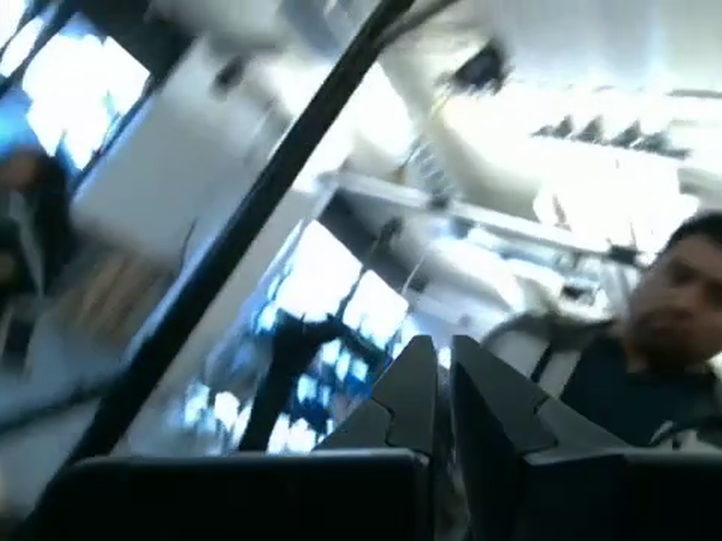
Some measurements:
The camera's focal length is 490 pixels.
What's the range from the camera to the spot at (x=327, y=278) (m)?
About 4.34 m.
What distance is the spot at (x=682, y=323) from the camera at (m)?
About 0.61 m.
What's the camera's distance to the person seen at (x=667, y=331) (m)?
About 0.63 m.
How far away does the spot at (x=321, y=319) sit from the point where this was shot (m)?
About 4.28 m.
